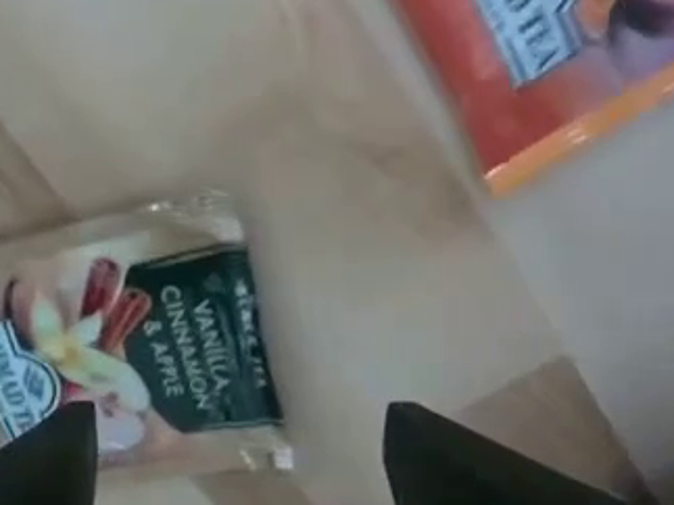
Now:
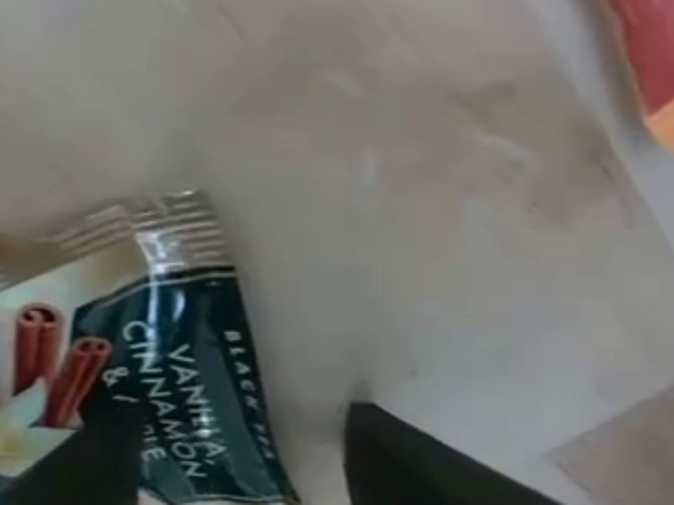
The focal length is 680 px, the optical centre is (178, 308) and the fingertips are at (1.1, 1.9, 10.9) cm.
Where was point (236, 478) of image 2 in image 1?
[236, 409]
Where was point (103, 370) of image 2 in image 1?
[144, 319]
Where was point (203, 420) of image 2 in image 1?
[215, 359]
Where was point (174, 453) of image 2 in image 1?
[190, 389]
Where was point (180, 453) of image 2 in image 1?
[194, 388]
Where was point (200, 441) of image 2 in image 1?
[211, 376]
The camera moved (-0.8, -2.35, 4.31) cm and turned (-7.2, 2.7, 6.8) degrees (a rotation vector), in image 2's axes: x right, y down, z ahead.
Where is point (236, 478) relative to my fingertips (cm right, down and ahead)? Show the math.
Match in image 1: (236, 409)
Lens distortion: small
Corrected for the turn = (236, 409) rotated by (7.2, -2.7, -6.8) degrees = (210, 317)
Shift in y = 317 - 478 = -161 px
Pixels from centre = 317 - 308 = 9 px
Depth = (focal length * move down - pixels from centre * move ahead) / shift = (680 * (-2.35) - 9 * 4.31) / (-161) = (-1598 - 38.79) / (-161) = -1636.79 / (-161) = 10.2 cm
Right of the camera = (x - centre x) * depth / focal length = (236 - 178) * 10.2 / 680 = 0.9 cm
Down from the camera = (y - centre y) * depth / focal length = (478 - 308) * 10.2 / 680 = 2.5 cm
From the fingertips = (right, down, depth) - fingertips = (0.9, 2.5, 10.2) - (1.1, 1.9, 10.9) = (-0.2, 0.6, -0.7) cm
Would the fingertips close on that exact spot? yes
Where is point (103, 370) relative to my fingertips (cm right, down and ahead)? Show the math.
Match in image 1: (144, 319)
Lens distortion: small
Corrected for the turn = (144, 319) rotated by (7.2, -2.7, -6.8) degrees = (108, 239)
Shift in y = 239 - 370 = -131 px
Pixels from centre = 239 - 308 = -69 px
Depth = (focal length * move down - pixels from centre * move ahead) / shift = (680 * (-2.35) - (-69) * 4.31) / (-131) = (-1598 - (-297.39)) / (-131) = -1300.61 / (-131) = 9.9 cm
Right of the camera = (x - centre x) * depth / focal length = (103 - 178) * 9.9 / 680 = -1.1 cm
Down from the camera = (y - centre y) * depth / focal length = (370 - 308) * 9.9 / 680 = 0.9 cm
From the fingertips = (right, down, depth) - fingertips = (-1.1, 0.9, 9.9) - (1.1, 1.9, 10.9) = (-2.2, -1.0, -1.0) cm
Would the fingertips close on that exact spot? maybe
